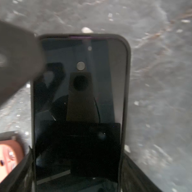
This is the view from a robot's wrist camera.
Q1. distance camera point (45, 116)
A1. 3.3 inches

Q2. the camera and point (147, 56) more than 3 inches apart?
A2. yes

Q3. How far off is point (151, 137) from whoever took this picture?
A3. 3.9 inches

Q4. Is the separation between point (178, 92) and the camera under 2 inches?
A4. no

Q5. Distance of point (146, 29) from the lens?
A5. 3.8 inches

Q6. Tell me how far into the scene point (175, 30) sits, measured from the camera.
A6. 3.8 inches

Q7. How far off is point (32, 157) from whoever took this picture?
A7. 3.1 inches

